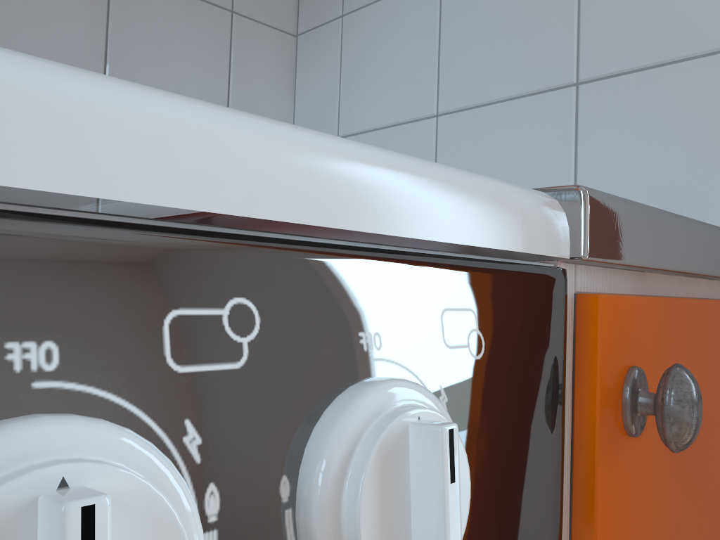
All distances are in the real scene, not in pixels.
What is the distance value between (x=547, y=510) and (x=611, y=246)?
122 mm

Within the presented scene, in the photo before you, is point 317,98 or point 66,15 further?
point 317,98

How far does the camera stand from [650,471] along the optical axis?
0.32 metres

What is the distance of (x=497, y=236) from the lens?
22cm

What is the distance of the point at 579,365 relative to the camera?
29 centimetres

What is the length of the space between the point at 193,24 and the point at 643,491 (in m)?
0.82

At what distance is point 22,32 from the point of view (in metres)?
0.74

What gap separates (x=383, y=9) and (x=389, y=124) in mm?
167

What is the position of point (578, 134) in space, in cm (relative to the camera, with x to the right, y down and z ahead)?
(25, -13, 65)

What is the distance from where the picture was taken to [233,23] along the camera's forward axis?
0.94 meters

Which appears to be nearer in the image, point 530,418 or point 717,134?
point 530,418

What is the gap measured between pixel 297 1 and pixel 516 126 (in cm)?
50

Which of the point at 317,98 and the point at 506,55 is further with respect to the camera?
the point at 317,98

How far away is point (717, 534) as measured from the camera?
1.27ft

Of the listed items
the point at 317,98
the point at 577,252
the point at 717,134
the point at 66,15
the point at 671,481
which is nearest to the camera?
the point at 577,252

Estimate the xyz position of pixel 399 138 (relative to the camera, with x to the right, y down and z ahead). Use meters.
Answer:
(0.08, -0.17, 0.84)

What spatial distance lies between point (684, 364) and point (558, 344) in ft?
0.48

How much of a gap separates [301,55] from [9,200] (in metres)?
0.71

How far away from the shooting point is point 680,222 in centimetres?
35

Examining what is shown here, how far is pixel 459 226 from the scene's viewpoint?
0.21 meters

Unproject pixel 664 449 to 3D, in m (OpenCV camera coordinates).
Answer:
(0.17, 0.10, 0.33)

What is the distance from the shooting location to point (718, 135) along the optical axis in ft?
1.83

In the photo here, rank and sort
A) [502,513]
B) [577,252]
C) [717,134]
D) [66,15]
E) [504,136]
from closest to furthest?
[502,513], [577,252], [717,134], [504,136], [66,15]
